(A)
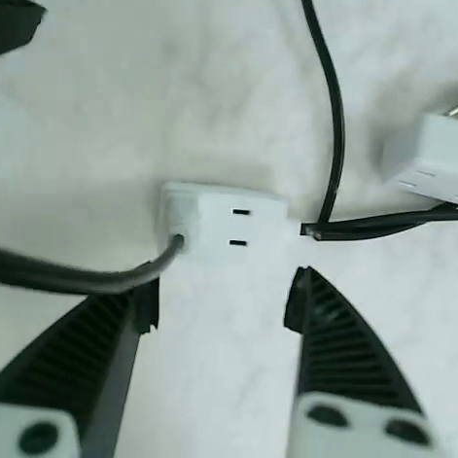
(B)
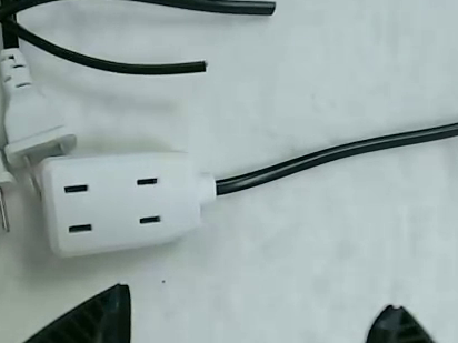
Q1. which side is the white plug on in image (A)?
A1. right

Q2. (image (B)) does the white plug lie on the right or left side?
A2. left

